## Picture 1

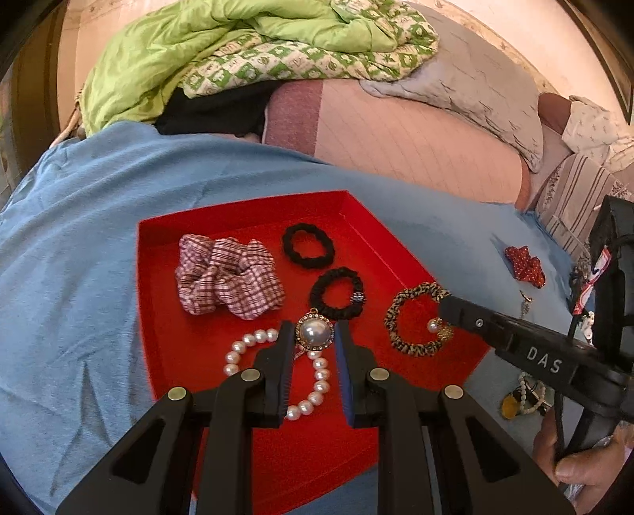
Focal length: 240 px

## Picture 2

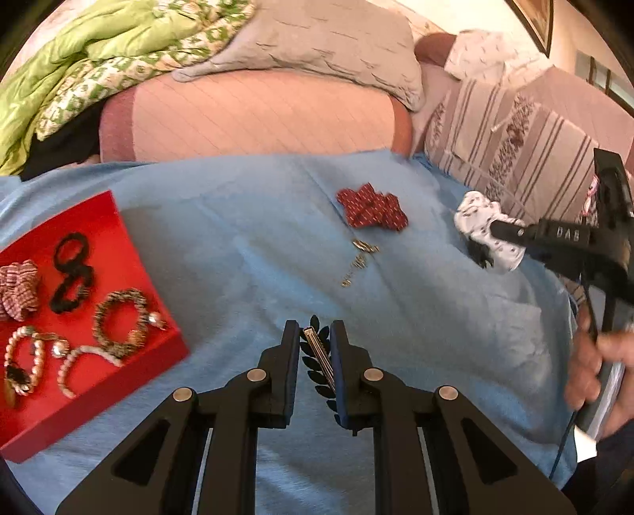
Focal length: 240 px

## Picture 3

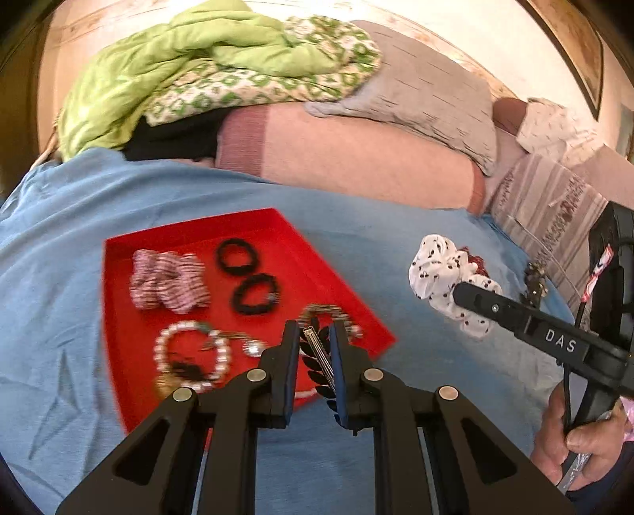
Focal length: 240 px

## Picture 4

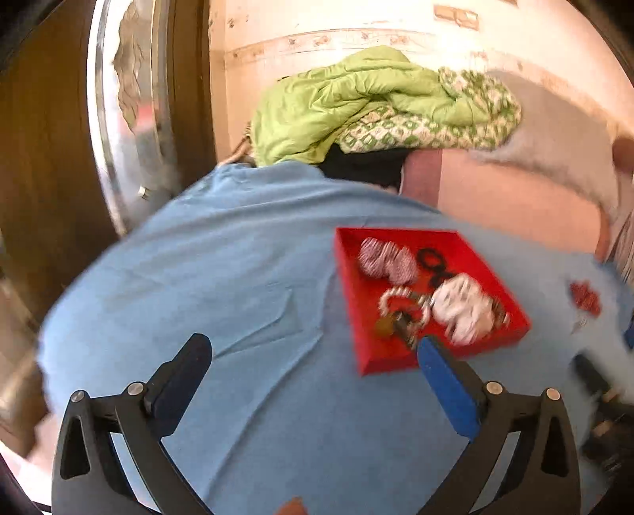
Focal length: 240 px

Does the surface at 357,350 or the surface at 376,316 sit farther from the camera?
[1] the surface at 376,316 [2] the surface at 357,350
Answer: 1
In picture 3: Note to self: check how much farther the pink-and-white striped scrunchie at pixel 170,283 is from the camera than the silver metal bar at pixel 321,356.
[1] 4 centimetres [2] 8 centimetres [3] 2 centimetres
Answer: 2
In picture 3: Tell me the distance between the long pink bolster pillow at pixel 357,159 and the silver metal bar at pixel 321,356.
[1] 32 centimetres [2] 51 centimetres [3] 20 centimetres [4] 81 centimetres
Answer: 2
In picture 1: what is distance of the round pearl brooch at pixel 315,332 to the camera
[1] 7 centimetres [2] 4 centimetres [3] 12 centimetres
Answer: 3
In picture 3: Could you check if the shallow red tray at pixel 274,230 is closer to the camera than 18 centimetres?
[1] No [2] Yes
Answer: 1
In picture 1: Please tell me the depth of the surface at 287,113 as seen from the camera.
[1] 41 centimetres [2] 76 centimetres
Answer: 1
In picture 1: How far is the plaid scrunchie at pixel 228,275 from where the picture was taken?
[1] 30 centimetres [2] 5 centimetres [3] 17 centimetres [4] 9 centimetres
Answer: 3
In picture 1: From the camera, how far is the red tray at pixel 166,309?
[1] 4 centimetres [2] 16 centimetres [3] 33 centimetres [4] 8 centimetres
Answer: 2
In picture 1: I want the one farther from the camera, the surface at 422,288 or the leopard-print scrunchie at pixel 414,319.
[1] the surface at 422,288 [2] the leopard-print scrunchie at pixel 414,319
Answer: 2
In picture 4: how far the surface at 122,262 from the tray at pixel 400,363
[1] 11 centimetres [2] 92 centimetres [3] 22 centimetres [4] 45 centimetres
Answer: 4
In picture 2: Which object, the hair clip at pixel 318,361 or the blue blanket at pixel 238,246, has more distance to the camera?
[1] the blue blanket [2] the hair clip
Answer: 1
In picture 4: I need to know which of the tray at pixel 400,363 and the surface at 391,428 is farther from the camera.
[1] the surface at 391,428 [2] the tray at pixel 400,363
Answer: 2
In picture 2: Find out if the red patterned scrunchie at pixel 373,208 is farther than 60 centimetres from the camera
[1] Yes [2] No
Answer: 2
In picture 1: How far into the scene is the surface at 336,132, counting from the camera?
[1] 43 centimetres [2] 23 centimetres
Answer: 1
